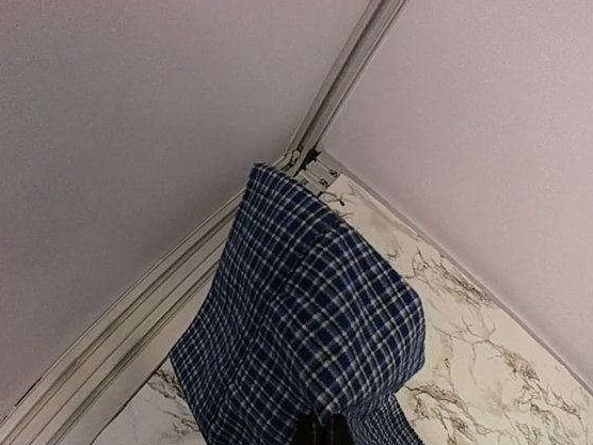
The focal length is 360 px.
Given the point at 588,134 and the point at 244,61, the farther one from the lens is the point at 588,134.
The z-distance from the camera to the point at 335,111 is 48.7 centimeters.
The straight-line distance between the point at 435,51 and the point at 83,145 is 38.0 centimeters.
